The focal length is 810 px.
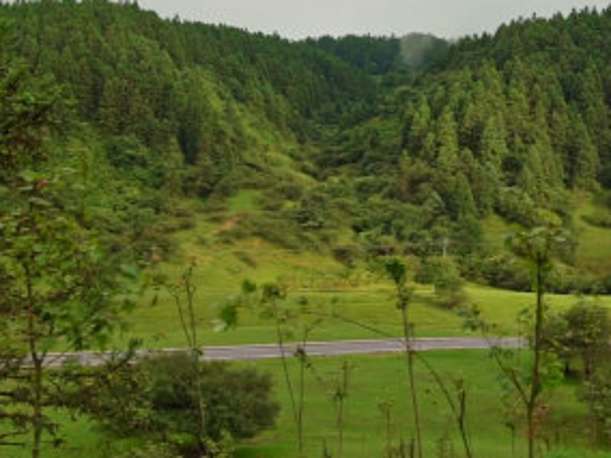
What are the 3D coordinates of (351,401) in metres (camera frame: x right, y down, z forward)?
(2.09, 7.10, 34.75)

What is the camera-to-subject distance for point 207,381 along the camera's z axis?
29.1 meters

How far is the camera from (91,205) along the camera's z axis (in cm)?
584

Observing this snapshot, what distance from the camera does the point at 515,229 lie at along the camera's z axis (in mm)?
5485

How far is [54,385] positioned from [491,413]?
19.0 m

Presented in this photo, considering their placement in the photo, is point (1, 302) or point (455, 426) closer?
point (1, 302)

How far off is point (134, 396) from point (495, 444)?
529 inches

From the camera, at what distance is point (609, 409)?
25.3 meters

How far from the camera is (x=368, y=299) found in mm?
60560

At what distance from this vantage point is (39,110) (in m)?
17.5

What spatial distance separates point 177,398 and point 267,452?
11.8 feet

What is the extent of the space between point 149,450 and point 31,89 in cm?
802

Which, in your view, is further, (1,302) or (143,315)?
(143,315)

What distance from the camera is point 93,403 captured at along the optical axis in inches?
694

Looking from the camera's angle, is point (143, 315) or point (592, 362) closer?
point (592, 362)

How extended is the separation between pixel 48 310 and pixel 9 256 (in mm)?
620

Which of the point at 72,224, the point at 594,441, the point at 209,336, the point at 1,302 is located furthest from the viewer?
the point at 209,336

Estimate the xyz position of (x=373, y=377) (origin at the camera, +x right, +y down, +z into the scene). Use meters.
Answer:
(3.31, 6.81, 38.41)

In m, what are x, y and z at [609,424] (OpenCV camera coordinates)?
(9.24, 5.87, 24.24)

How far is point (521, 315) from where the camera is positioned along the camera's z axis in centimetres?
901

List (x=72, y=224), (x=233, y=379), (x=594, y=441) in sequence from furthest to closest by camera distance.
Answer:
(x=233, y=379) > (x=594, y=441) > (x=72, y=224)

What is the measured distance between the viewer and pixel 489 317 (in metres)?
55.8

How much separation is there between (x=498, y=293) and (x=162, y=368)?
49.1 m
